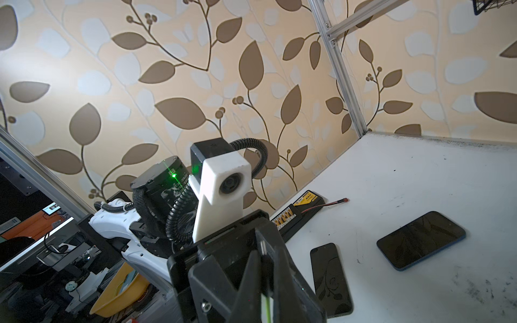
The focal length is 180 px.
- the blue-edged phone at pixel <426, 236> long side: 14.6 centimeters
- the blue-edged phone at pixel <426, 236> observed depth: 37.3 centimeters
